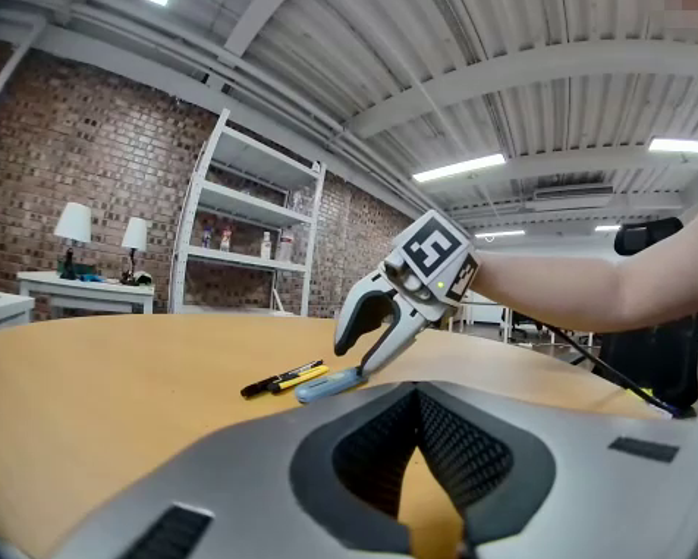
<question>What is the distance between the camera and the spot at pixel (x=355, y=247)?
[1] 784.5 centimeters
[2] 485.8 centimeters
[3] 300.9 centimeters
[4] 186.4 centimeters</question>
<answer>3</answer>
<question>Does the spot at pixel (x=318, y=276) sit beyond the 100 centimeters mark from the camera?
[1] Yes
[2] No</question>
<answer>1</answer>
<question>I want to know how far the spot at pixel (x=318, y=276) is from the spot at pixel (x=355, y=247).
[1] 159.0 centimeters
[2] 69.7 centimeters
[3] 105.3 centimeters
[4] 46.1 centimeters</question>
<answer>2</answer>
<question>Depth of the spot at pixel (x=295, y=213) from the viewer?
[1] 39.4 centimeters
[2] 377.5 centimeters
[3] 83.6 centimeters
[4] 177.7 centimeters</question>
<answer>4</answer>
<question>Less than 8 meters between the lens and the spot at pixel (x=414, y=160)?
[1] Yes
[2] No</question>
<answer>1</answer>
